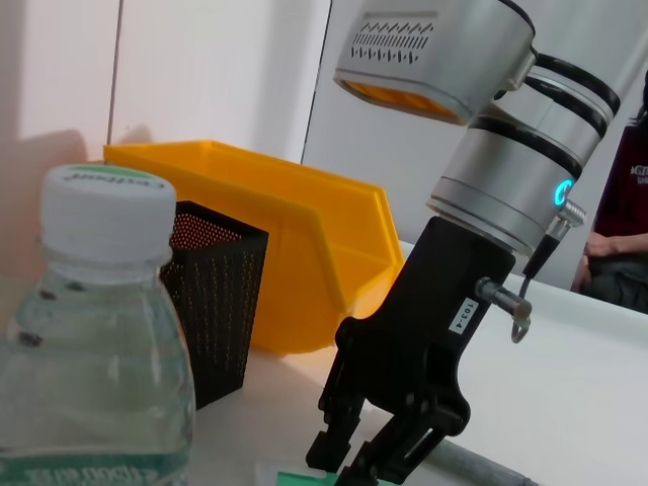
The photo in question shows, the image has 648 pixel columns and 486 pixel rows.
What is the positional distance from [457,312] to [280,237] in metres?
0.177

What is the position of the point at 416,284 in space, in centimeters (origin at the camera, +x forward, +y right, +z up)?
(29.0, 4.7, -1.8)

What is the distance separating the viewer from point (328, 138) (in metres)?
0.877

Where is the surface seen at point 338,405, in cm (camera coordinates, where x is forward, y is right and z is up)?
(31.7, 1.1, -8.2)

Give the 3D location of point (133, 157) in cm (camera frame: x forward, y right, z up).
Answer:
(46.1, -13.7, 6.6)

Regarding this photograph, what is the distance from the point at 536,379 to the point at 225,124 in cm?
41.4

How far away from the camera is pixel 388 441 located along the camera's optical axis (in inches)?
11.24

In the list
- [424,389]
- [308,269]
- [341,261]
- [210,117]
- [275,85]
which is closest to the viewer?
[424,389]

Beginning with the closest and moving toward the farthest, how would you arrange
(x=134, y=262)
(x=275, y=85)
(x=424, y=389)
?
(x=134, y=262)
(x=424, y=389)
(x=275, y=85)

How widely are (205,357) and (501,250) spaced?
0.603ft

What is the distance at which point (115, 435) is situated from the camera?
0.159 m

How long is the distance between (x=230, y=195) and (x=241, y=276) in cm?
8.7

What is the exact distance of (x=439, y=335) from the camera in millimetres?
280

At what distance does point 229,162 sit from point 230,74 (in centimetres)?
13.9

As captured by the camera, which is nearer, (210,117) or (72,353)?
(72,353)

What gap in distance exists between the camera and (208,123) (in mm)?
657

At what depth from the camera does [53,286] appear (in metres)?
0.152

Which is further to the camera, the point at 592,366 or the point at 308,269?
the point at 592,366

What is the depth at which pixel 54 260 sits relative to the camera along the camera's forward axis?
15.1 centimetres

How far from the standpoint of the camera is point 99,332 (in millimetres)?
156

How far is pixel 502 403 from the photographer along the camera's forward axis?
45.8 cm

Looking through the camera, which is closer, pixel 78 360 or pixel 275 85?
pixel 78 360

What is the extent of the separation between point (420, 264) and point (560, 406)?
0.832 feet
